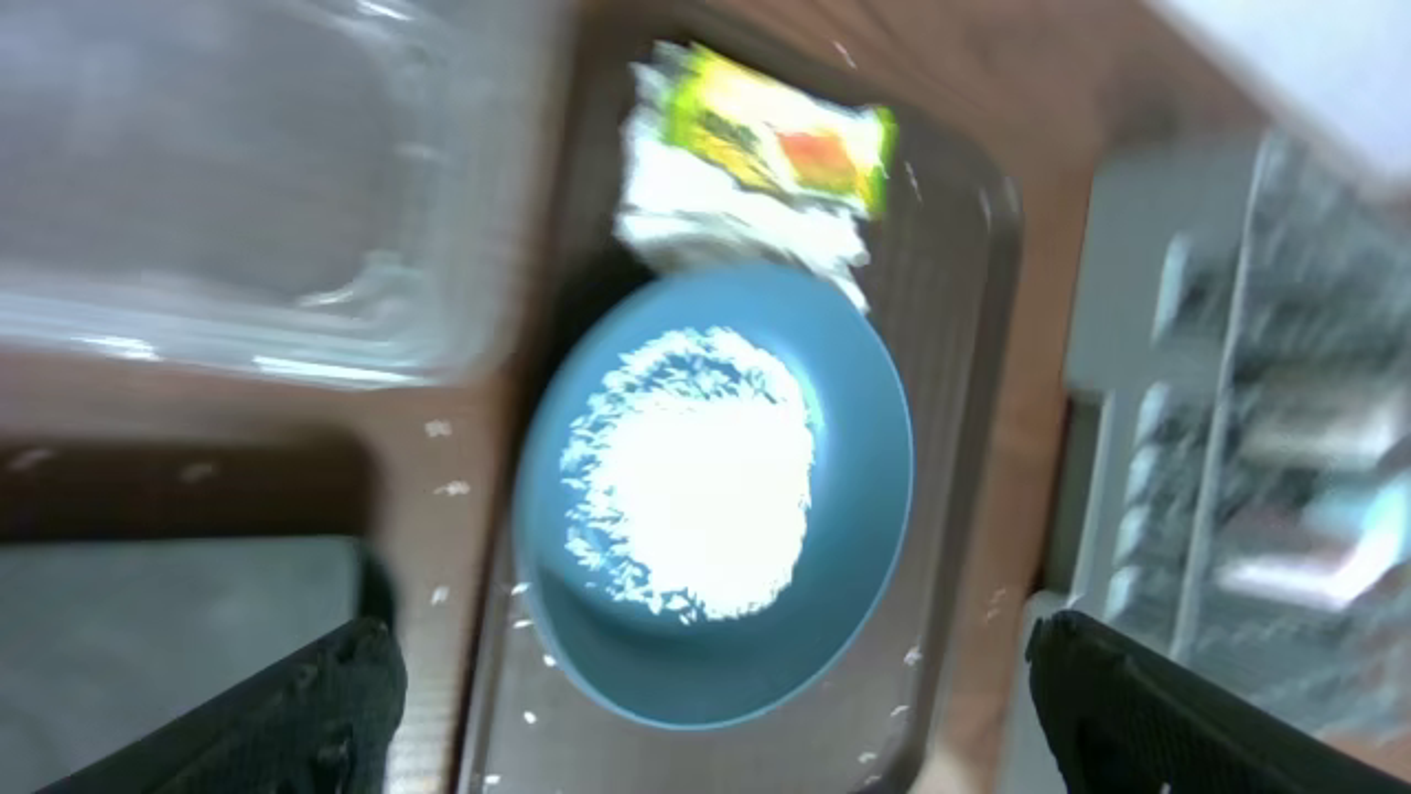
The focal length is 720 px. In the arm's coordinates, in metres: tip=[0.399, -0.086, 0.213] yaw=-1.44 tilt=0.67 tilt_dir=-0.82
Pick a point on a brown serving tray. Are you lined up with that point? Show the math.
Brown serving tray: pixel (841, 739)
Spot straight below the gripper: (404, 440)
Gap right in the picture ~ 0.239 m
Gap up in the picture ~ -0.197 m
Picture right, in the arm's axes = (cos(yaw), sin(yaw)) = (cos(-1.44), sin(-1.44)) = (0.130, -0.991)
Picture up, in the arm's axes = (-sin(yaw), cos(yaw)) = (0.991, 0.130)
Move = gap right * picture right + gap up * picture up = 0.239 * (0.130, -0.991) + (-0.197) * (0.991, 0.130) = (-0.164, -0.262) m
Goal = tip + move = (0.399, -0.086) + (-0.164, -0.262) = (0.235, -0.348) m
Distance to move = sqrt((-0.164)**2 + (-0.262)**2) = 0.309 m
Lined up (within 0.02 m)? 0.309 >= 0.02, so no
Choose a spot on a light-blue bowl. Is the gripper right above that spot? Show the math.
Light-blue bowl: pixel (702, 673)
Spot straight below the gripper: (404, 440)
Gap right in the picture ~ 0.127 m
Gap up in the picture ~ -0.118 m
Picture right, in the arm's axes = (cos(yaw), sin(yaw)) = (cos(-1.44), sin(-1.44)) = (0.130, -0.991)
Picture up, in the arm's axes = (-sin(yaw), cos(yaw)) = (0.991, 0.130)
Move = gap right * picture right + gap up * picture up = 0.127 * (0.130, -0.991) + (-0.118) * (0.991, 0.130) = (-0.100, -0.141) m
Goal = tip + move = (0.399, -0.086) + (-0.100, -0.141) = (0.299, -0.227) m
Distance to move = sqrt((-0.100)**2 + (-0.141)**2) = 0.173 m
Lined up (within 0.02 m)? 0.173 >= 0.02, so no
